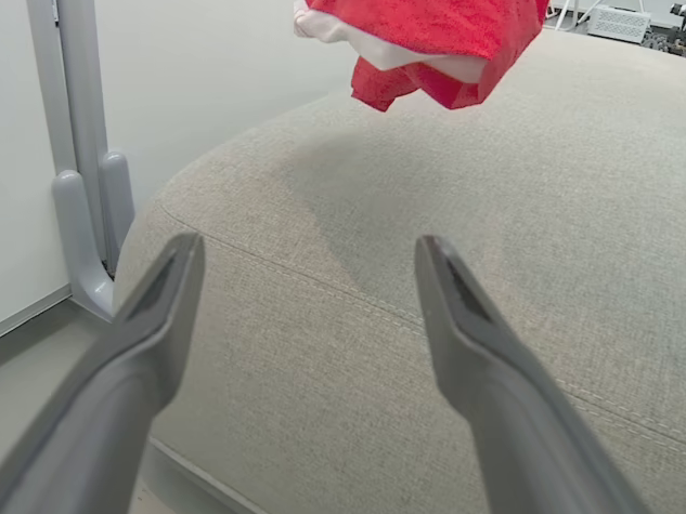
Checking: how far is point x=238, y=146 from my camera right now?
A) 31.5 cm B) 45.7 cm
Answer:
B
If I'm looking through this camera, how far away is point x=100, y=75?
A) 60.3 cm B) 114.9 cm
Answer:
A
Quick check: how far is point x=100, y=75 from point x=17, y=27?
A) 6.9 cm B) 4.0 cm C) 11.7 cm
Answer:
C
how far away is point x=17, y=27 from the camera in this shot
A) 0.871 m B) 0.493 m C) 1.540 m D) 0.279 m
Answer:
B
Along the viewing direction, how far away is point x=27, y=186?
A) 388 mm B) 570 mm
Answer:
B
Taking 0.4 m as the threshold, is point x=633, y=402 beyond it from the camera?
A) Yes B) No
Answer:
B
